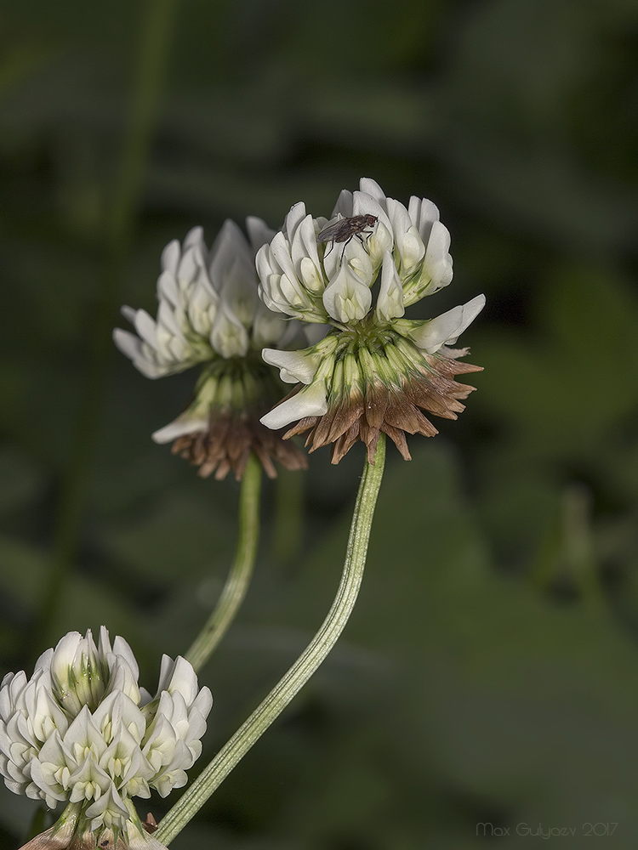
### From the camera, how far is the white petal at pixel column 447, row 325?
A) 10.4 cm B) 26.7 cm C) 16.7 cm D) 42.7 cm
A

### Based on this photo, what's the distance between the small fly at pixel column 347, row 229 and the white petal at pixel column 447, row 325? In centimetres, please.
1.1 cm

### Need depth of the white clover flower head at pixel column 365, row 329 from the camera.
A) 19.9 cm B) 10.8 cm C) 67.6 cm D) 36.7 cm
B

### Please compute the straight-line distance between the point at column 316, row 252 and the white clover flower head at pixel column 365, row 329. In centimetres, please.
0.7 cm

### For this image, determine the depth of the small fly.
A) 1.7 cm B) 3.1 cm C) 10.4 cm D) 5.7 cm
C

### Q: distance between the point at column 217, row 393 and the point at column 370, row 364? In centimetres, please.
2.2 cm

